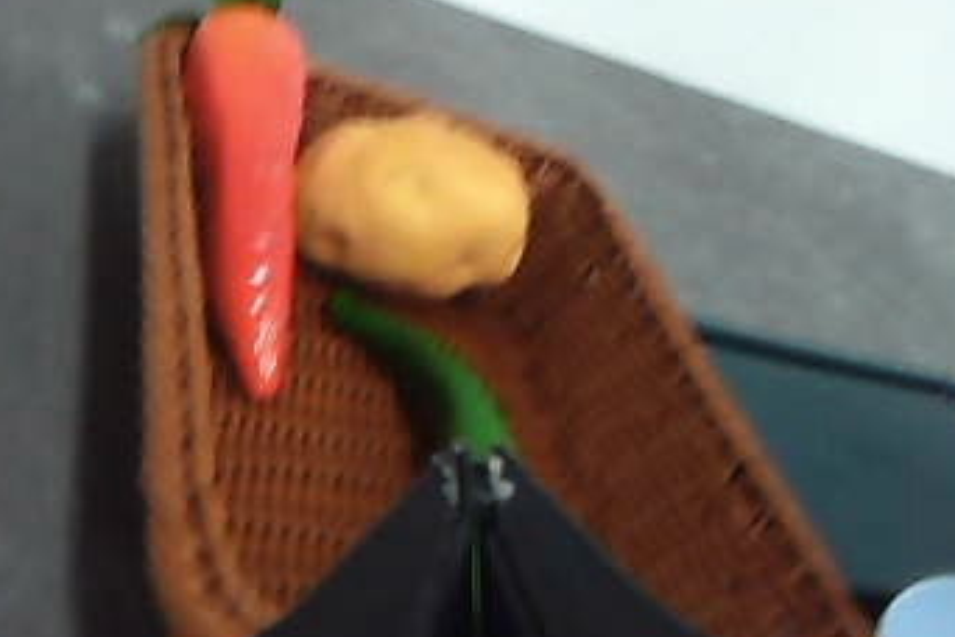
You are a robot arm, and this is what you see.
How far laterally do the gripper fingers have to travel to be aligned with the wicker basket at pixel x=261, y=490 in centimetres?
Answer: 5.9 to the left
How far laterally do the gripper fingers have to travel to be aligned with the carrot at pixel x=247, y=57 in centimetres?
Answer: 7.7 to the left
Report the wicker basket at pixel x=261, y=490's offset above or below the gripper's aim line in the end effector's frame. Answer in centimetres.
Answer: 11.7 down
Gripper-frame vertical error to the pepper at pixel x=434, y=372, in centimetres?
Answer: 11.0 down
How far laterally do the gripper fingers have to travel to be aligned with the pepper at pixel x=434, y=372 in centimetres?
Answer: 1.3 to the left
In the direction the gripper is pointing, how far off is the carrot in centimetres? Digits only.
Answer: 30.4
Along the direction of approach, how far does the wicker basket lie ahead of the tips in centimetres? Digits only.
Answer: 18.8
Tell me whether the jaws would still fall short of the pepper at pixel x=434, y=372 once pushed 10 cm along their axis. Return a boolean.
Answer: True
